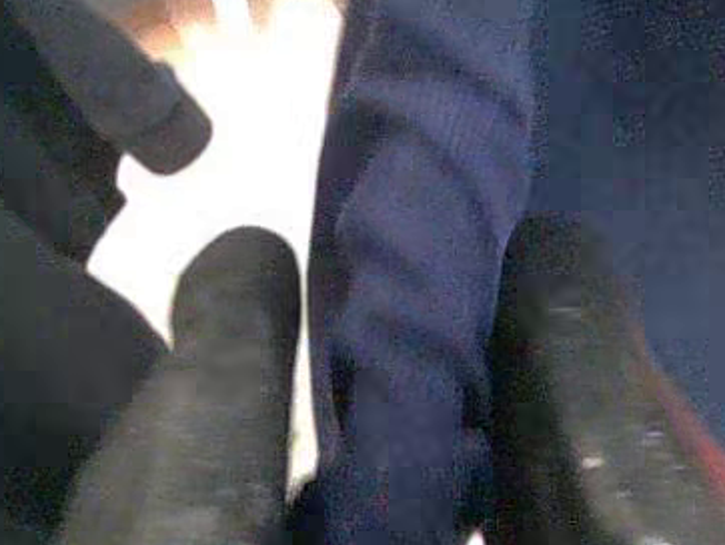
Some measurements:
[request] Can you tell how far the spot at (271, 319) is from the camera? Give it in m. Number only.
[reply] 0.074
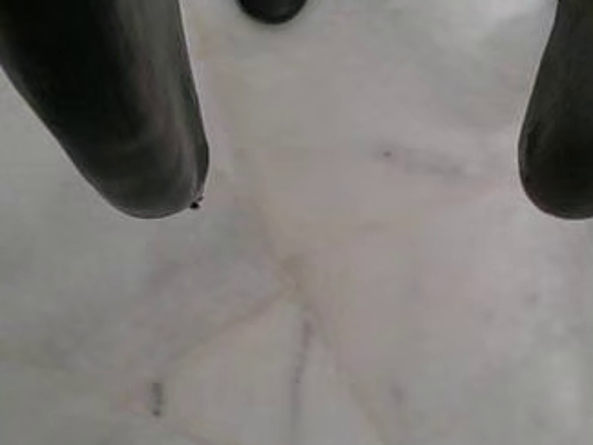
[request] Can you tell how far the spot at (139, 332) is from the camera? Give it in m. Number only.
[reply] 0.656
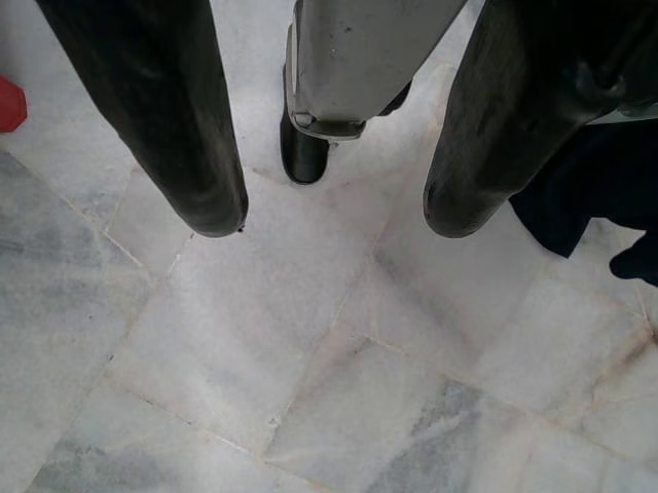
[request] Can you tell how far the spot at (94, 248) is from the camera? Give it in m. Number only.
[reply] 0.582
